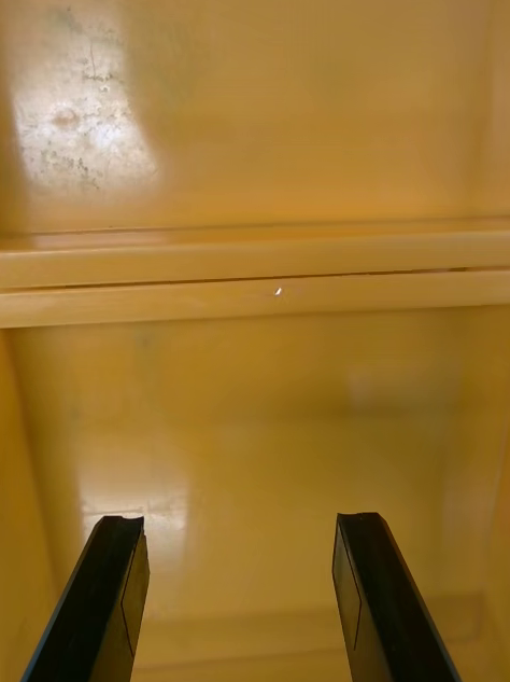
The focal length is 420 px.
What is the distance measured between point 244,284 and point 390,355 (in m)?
0.122

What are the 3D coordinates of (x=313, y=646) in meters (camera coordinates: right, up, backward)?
(0.043, -0.224, -0.314)

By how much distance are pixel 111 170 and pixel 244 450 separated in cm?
17.8

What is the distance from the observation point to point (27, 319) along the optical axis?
17.3 centimetres

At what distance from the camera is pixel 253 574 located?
11.51 inches

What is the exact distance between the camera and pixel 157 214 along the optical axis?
0.731ft

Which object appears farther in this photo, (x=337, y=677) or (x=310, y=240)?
(x=337, y=677)

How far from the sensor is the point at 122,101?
206 millimetres

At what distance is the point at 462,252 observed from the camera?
0.176m

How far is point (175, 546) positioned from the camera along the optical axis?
28.1 centimetres

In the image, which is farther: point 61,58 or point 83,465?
point 83,465

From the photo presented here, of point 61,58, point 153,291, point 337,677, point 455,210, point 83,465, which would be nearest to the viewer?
point 153,291

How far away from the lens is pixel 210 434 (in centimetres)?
26.0

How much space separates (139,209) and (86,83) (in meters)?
0.064

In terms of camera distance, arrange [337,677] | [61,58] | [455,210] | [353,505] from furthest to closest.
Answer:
1. [337,677]
2. [353,505]
3. [455,210]
4. [61,58]

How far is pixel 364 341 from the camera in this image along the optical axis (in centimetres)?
25.1

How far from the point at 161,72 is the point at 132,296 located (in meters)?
0.119

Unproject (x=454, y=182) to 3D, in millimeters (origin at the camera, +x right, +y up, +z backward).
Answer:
(109, 87, -230)

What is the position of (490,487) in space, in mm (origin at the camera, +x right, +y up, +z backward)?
(158, -98, -287)

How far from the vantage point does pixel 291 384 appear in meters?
0.255

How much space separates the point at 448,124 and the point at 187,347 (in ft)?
0.608

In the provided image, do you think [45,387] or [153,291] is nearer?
[153,291]

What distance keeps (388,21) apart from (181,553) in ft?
1.086
